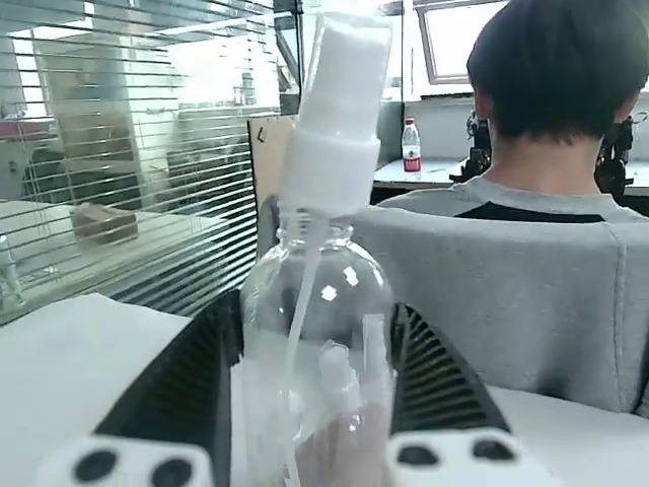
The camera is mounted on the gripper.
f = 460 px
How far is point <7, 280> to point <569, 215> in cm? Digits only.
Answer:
75.1
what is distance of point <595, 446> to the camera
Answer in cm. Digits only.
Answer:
40.4
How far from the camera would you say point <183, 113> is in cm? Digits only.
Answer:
91.8
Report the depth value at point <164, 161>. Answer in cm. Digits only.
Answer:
90.0
